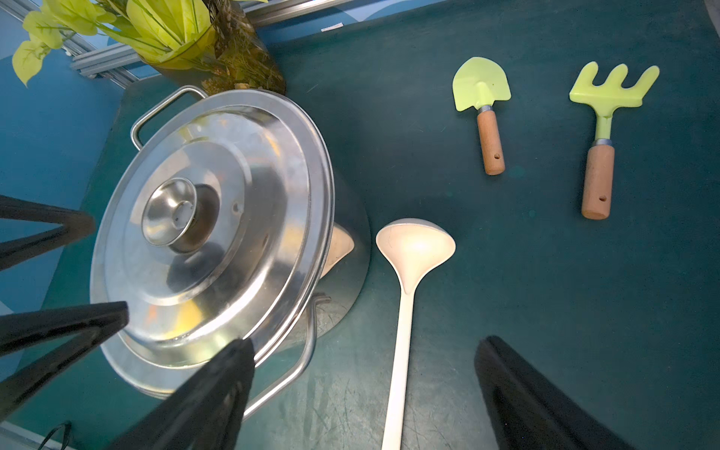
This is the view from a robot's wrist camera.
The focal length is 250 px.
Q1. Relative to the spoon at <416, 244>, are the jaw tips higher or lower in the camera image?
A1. lower

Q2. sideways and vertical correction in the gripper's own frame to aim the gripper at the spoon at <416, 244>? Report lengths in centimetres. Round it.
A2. 7 centimetres right; 8 centimetres down

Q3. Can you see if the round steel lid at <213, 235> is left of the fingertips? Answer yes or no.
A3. yes

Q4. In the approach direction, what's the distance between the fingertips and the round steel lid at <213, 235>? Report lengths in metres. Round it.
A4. ~0.10 metres

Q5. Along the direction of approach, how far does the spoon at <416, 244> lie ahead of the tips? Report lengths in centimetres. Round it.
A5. ~20 centimetres

